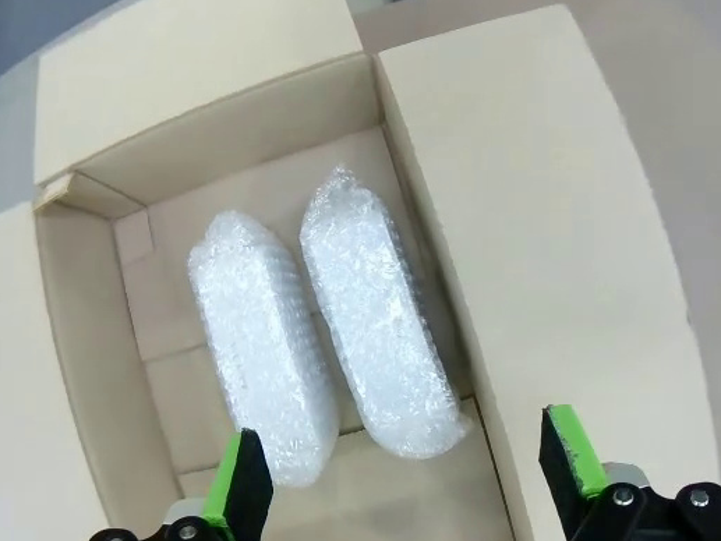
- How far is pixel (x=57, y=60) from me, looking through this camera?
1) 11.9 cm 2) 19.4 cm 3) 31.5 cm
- 3
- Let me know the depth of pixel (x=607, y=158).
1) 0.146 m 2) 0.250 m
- 2
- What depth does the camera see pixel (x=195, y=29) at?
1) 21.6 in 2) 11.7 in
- 2
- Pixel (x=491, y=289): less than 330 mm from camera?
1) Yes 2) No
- 1
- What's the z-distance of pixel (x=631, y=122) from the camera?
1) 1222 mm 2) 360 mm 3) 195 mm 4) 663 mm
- 2
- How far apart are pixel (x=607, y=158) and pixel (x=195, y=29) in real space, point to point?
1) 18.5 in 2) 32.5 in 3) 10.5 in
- 3
